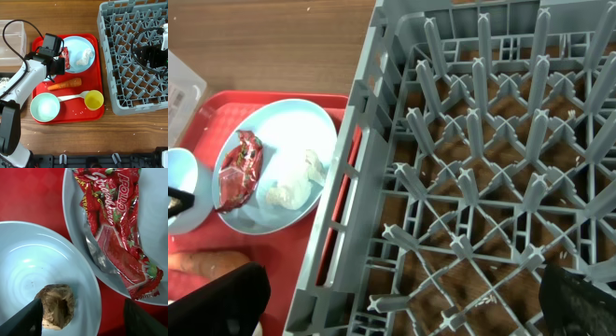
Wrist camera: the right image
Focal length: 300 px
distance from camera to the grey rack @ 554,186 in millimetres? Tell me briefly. It's about 268 mm away.
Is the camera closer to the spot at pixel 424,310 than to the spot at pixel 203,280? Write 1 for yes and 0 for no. 1
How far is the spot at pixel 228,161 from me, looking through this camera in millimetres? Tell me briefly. It's roughly 401 mm from the lens.
